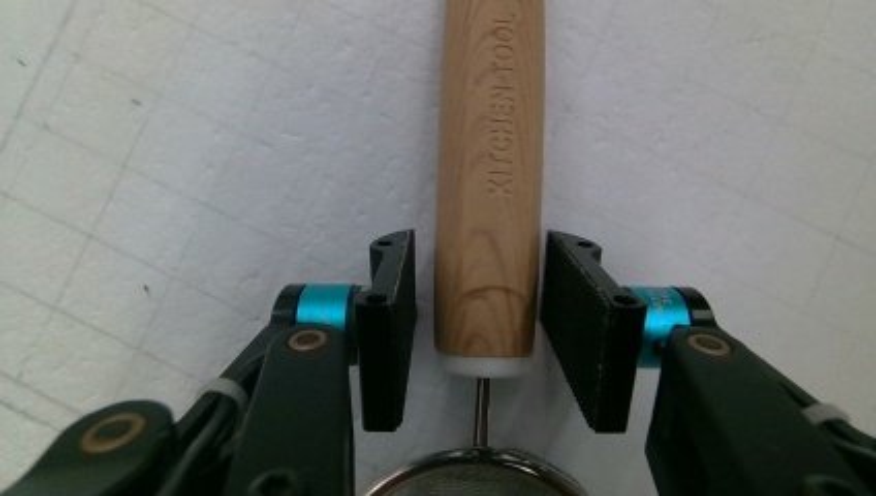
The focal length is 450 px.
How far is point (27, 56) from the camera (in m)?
0.11
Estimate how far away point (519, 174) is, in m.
0.08
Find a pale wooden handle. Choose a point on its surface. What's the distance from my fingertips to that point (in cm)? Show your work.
Where the fingertips would meet: pixel (479, 273), depth ≈ 11.2 cm
Pale wooden handle: pixel (494, 27), depth ≈ 8.3 cm
Forward = object depth - fingertip depth = 8.3 - 11.2 = -2.9 cm
Right of the fingertips ≈ 0.0 cm
Down from the fingertips ≈ -4.7 cm
Total distance = sqrt(forward^2 + right^2 + down^2) = sqrt((-2.9)^2 + 0.0^2 + (-4.7)^2) = 5.5 cm
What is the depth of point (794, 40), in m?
0.11
